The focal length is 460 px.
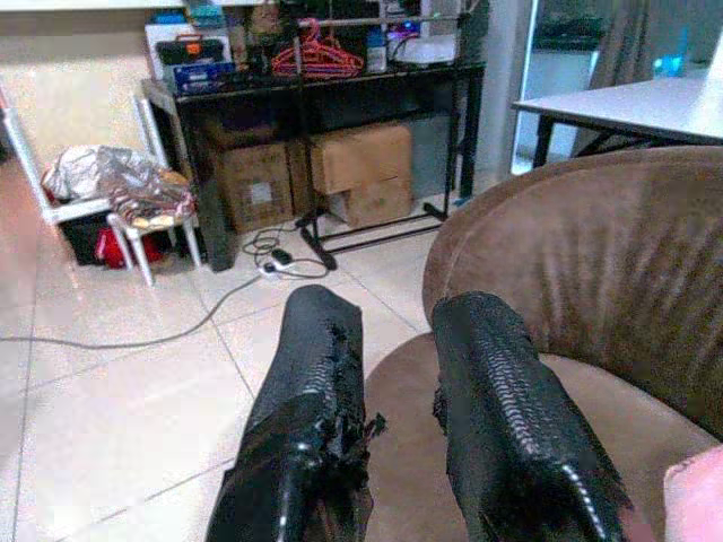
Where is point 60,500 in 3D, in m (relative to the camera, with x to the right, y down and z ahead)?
(-0.685, 0.525, 1.042)

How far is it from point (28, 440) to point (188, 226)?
0.88 metres

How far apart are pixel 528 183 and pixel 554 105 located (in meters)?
0.40

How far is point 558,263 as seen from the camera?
0.77m

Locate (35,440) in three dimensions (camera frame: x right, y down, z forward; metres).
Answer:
(-0.852, 0.448, 1.196)

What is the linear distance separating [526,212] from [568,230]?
0.07 m

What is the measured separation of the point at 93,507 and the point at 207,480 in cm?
24.7

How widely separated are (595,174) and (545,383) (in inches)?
31.89

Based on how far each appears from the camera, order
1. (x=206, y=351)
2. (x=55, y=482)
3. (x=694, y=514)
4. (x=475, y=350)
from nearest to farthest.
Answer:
(x=475, y=350) → (x=694, y=514) → (x=55, y=482) → (x=206, y=351)

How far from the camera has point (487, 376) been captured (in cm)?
6.7

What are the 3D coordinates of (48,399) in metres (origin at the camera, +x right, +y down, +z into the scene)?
(-0.906, 0.376, 1.320)

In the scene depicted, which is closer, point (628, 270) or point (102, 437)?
point (628, 270)

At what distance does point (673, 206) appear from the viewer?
2.298 feet

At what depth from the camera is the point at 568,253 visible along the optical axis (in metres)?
0.76

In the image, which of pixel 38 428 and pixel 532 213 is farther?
pixel 38 428

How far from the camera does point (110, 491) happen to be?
1052mm

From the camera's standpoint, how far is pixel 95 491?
3.461ft

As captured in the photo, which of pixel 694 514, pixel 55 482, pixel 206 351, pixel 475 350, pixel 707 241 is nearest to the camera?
pixel 475 350

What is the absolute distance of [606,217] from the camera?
74.4cm

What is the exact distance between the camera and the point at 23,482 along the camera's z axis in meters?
1.09

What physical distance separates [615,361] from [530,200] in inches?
11.99

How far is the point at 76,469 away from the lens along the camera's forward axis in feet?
3.64

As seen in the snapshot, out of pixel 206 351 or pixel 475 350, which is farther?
pixel 206 351
